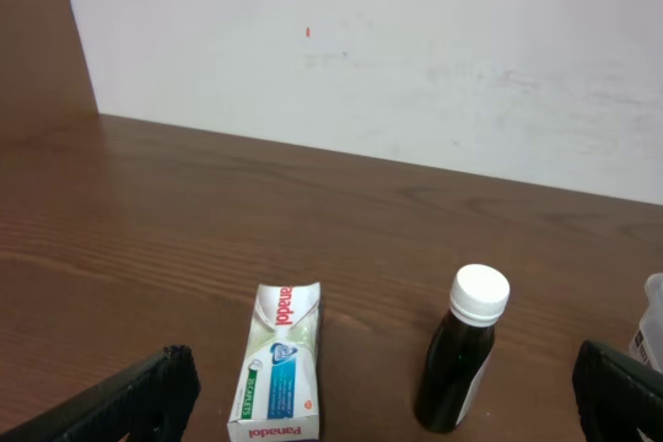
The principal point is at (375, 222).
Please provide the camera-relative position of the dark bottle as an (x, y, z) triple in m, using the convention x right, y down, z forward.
(0.047, 0.068, 0.220)

